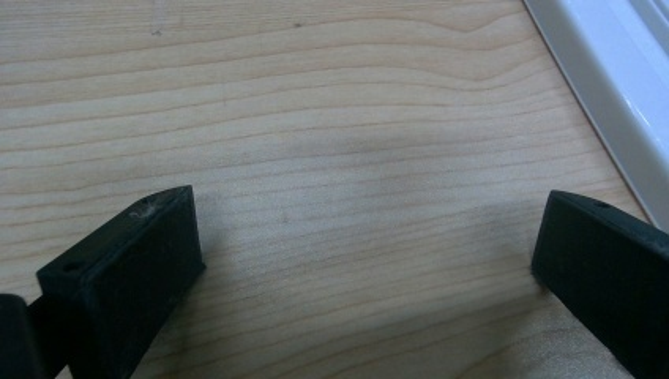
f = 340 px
Which would the camera see as farther away: pixel [226, 84] or pixel [158, 213]?
Options: pixel [226, 84] | pixel [158, 213]
pixel [226, 84]
Which would the camera see as farther away: pixel [597, 117] or pixel [131, 286]?
Options: pixel [597, 117] | pixel [131, 286]
pixel [597, 117]
Which would the camera see as farther away: pixel [209, 86] or pixel [297, 348]?
Options: pixel [297, 348] | pixel [209, 86]
pixel [209, 86]
I'd like the distance from the camera to the white lid @ [606, 87].
Options: 207 mm | 60 mm | 32 mm | 112 mm
112 mm
Depth of pixel [404, 144] from the viewer?
Options: 168 mm | 74 mm | 112 mm
112 mm
So how far is the white lid @ [606, 87] from pixel [158, 213]?
Options: 138 mm | 207 mm | 462 mm | 309 mm
138 mm
